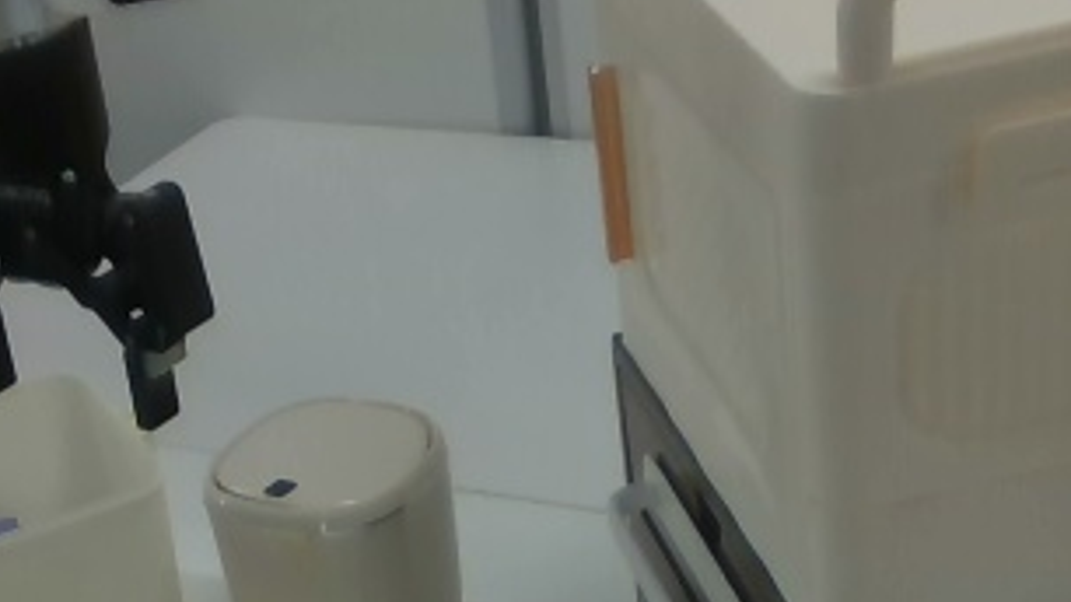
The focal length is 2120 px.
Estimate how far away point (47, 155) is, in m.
0.828
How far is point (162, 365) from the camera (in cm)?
87.6
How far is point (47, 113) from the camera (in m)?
0.822
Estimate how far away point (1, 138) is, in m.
0.819
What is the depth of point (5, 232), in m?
0.872
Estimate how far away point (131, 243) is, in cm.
83.7
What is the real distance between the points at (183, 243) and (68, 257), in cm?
4.7
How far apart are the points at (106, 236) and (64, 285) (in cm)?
2.7
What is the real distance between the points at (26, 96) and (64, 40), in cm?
3.2
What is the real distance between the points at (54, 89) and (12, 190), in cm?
5.5
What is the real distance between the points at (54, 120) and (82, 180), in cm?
2.7
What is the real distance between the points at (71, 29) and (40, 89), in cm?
4.0
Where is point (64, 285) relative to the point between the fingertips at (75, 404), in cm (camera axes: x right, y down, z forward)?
0.6, -4.3, -5.8
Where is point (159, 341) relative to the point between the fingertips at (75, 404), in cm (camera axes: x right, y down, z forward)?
4.4, -2.0, -5.5
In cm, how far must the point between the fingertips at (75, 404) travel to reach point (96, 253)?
7.8
